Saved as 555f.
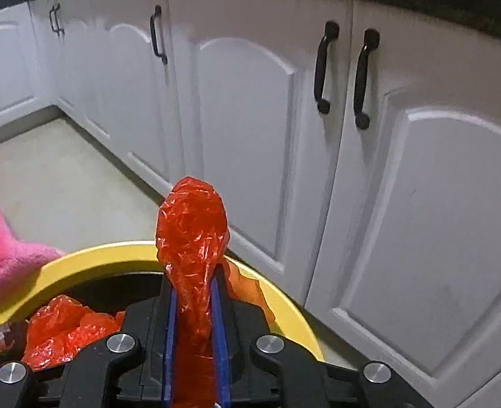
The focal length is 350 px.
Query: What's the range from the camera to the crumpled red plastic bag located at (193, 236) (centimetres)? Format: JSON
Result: {"result_cm": 12.0}
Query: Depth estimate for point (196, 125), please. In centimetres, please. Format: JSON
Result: {"result_cm": 71.2}
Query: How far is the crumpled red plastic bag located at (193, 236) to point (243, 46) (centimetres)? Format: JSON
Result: {"result_cm": 47.0}
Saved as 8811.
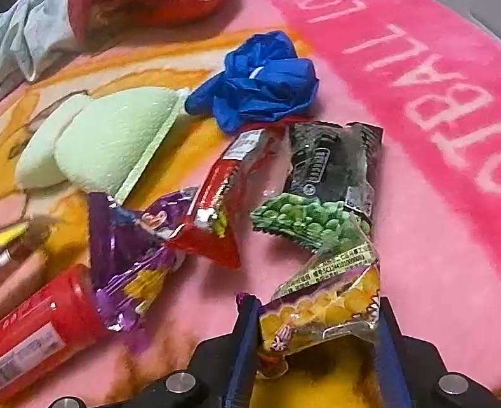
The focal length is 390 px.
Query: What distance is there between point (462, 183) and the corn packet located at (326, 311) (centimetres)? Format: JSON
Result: {"result_cm": 9.6}
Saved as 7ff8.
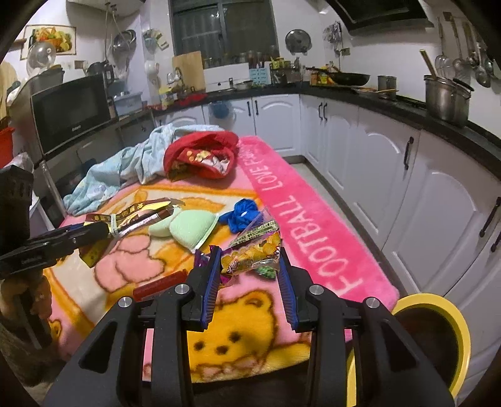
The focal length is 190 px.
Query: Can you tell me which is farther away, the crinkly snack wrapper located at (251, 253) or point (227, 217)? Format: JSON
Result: {"result": "point (227, 217)"}
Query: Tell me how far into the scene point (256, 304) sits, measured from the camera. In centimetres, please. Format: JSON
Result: {"result_cm": 22.5}
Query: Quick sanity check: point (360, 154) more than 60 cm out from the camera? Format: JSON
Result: {"result": true}
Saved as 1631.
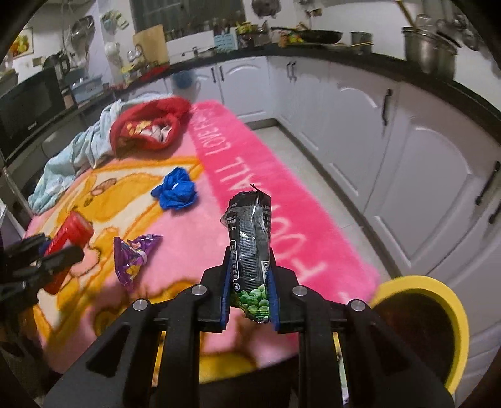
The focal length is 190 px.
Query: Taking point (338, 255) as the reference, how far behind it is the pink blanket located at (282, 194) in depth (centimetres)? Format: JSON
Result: {"result_cm": 7.4}
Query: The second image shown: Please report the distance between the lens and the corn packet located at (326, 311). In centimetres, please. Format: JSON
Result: {"result_cm": 10.6}
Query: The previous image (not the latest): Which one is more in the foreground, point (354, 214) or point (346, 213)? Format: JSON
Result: {"result": "point (354, 214)"}
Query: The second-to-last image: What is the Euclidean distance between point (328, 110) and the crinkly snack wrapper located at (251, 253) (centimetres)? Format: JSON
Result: {"result_cm": 124.5}
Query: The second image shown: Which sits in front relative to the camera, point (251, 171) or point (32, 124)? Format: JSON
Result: {"result": "point (251, 171)"}
